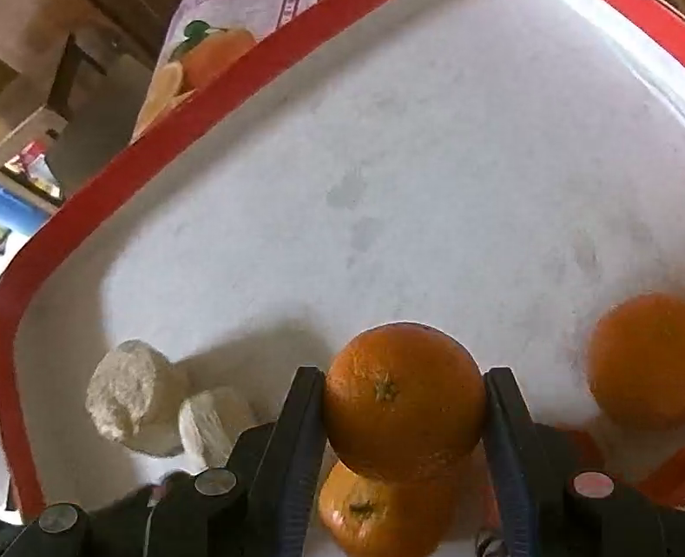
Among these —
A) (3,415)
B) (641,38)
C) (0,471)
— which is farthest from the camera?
(0,471)

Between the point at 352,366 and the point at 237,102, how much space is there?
0.471ft

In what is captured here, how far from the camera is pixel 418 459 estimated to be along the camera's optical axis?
103 mm

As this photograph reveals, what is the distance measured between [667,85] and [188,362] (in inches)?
7.86

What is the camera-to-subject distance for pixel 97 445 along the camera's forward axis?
19.9 centimetres

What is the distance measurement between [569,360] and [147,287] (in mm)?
165

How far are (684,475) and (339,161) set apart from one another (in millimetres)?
154

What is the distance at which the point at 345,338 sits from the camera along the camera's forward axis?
17.2 cm

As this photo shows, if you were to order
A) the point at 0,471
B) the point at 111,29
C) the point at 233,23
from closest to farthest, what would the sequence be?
the point at 233,23 → the point at 0,471 → the point at 111,29

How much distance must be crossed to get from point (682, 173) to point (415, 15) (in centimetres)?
12.6

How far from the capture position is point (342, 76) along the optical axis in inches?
8.24

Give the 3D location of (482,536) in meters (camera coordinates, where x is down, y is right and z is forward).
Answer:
(0.073, 0.038, 0.135)

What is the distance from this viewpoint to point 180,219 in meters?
0.220

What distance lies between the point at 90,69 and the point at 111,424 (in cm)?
124.7

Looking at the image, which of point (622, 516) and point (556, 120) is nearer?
point (622, 516)

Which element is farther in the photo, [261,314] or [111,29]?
[111,29]

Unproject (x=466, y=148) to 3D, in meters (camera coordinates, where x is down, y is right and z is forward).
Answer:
(-0.045, 0.042, 0.177)

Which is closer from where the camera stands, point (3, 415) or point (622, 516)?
point (622, 516)

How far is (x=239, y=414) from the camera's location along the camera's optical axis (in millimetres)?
157

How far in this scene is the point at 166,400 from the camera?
16.4 cm

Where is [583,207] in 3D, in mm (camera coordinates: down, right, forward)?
(-22, 75, 153)

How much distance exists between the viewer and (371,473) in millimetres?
108

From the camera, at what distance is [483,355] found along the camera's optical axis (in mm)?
152
